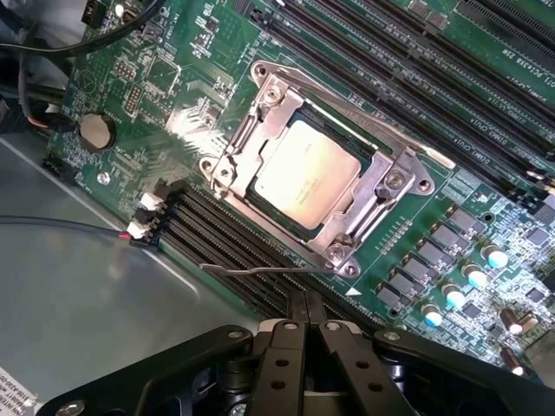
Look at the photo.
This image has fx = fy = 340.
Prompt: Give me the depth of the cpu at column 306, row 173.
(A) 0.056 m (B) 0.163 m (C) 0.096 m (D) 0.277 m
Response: B

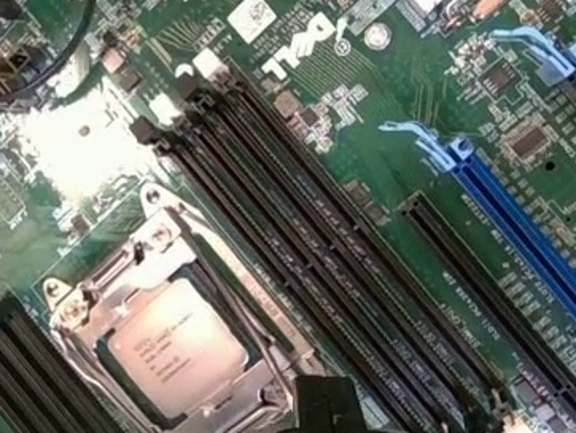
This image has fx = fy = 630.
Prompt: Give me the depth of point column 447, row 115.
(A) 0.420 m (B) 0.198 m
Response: B

